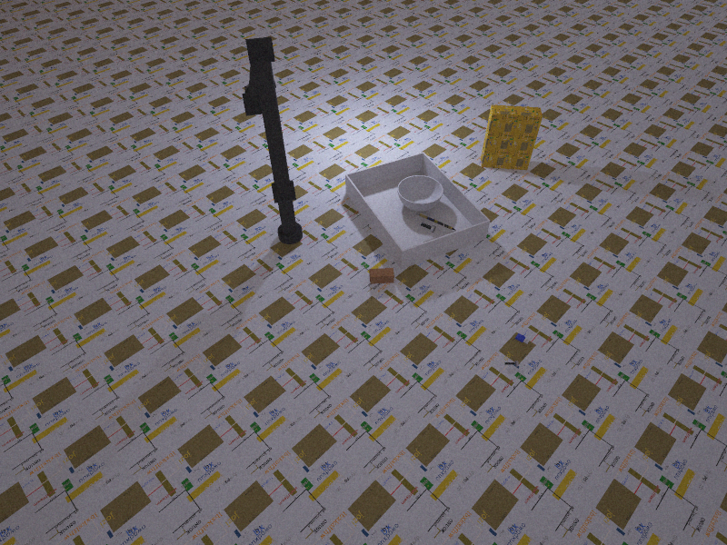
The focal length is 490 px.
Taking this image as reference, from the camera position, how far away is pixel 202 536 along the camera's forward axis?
3.192 ft

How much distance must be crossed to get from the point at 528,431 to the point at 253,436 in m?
0.620

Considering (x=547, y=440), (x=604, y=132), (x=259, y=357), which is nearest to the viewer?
(x=547, y=440)

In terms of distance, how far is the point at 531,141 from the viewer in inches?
66.43

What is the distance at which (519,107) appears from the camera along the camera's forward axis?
1657 millimetres

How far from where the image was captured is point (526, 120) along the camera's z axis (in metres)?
1.633

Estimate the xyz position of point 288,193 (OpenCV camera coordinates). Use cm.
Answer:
(-21.2, -22.2, 139.2)

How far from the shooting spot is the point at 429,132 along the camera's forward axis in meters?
1.946

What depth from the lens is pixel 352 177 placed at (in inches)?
65.20

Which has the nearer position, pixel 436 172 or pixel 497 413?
pixel 497 413

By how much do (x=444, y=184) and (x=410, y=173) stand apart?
0.160 m

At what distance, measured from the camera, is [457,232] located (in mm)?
1451

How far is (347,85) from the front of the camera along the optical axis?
2.205 meters

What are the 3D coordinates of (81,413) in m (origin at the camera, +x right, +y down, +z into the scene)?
(-0.658, 0.329, 1.150)

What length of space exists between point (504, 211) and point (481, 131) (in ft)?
1.581

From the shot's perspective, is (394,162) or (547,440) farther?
(394,162)

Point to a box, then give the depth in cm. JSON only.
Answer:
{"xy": [382, 275], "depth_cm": 139.5}

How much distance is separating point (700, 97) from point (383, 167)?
1.492 m

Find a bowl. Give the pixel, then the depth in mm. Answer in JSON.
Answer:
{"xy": [420, 193], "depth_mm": 1668}
